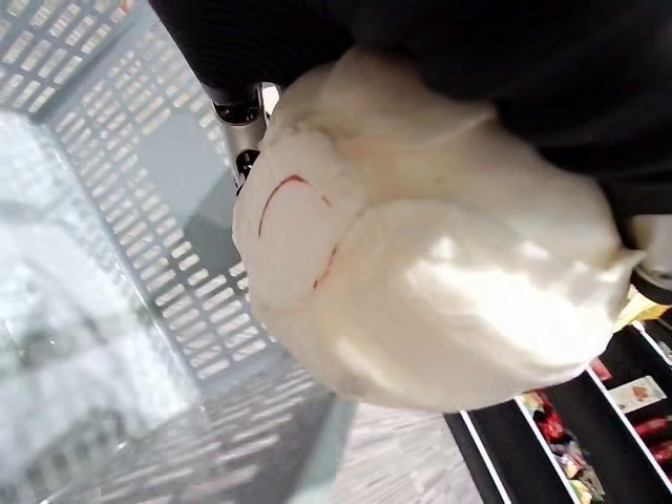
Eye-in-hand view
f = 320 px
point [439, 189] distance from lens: 65 mm
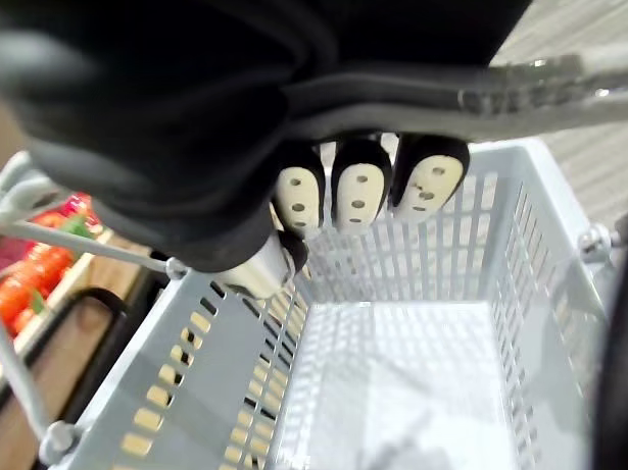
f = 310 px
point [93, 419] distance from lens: 150 mm
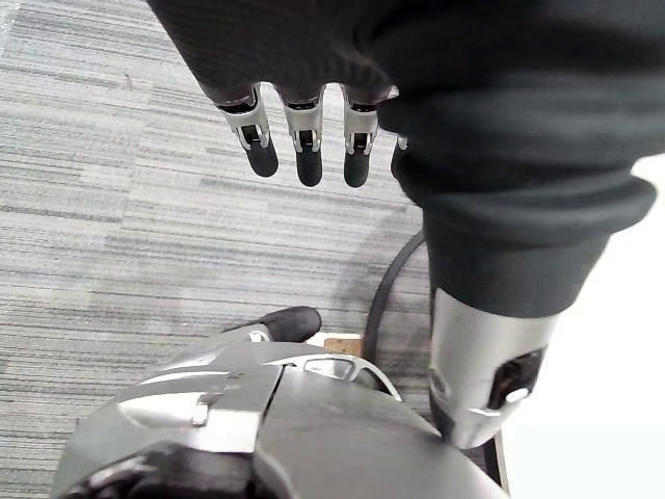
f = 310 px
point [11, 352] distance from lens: 521 mm
